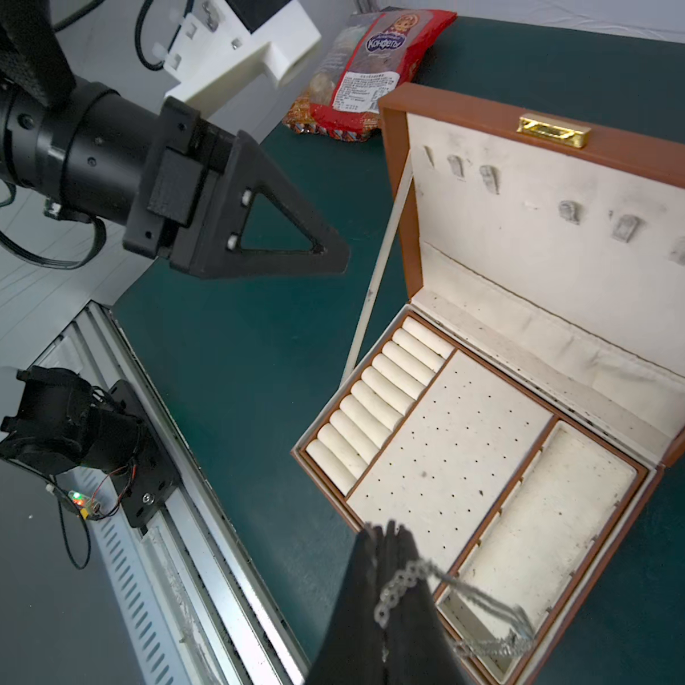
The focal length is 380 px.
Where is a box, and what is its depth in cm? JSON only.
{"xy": [621, 267], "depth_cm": 22.3}
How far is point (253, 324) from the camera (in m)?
0.519
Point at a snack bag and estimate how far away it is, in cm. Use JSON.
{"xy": [373, 58], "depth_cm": 59.5}
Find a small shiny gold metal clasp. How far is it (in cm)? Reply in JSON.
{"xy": [541, 127], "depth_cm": 19.7}
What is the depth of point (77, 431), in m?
0.389
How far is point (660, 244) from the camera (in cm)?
20.2
